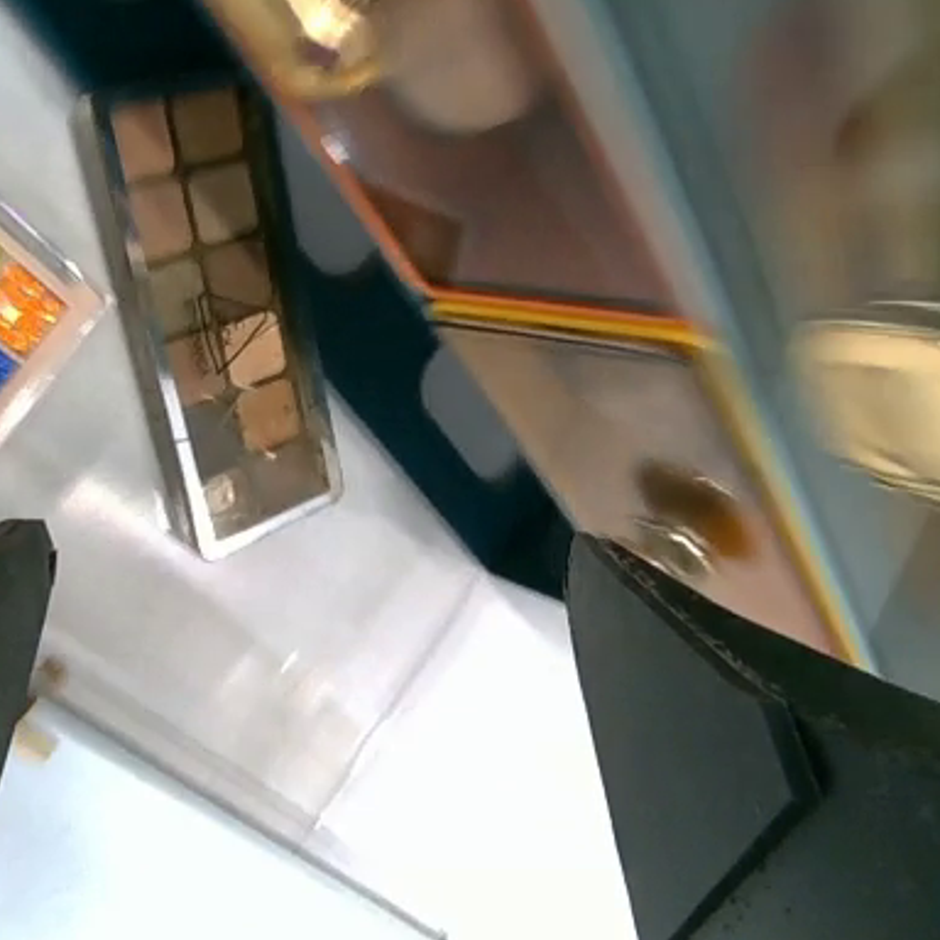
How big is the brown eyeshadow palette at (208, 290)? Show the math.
True span ≈ 13.6 cm
Endpoints: (164, 91), (263, 535)
Span in pixels = √((263 − 164)² + (535 − 91)²) = 455 px
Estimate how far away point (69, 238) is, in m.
0.26
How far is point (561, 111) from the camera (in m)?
0.15
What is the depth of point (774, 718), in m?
0.08
